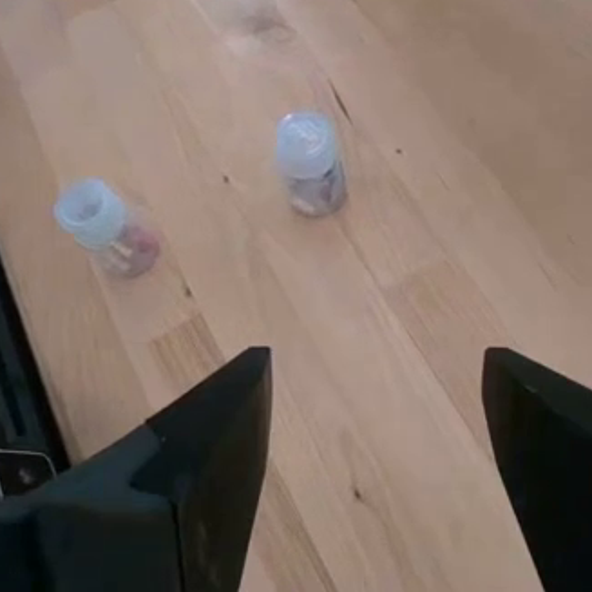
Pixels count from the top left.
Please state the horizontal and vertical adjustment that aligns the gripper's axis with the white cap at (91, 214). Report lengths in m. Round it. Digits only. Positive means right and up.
-0.14, -0.02
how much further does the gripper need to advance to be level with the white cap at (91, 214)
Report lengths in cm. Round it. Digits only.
20
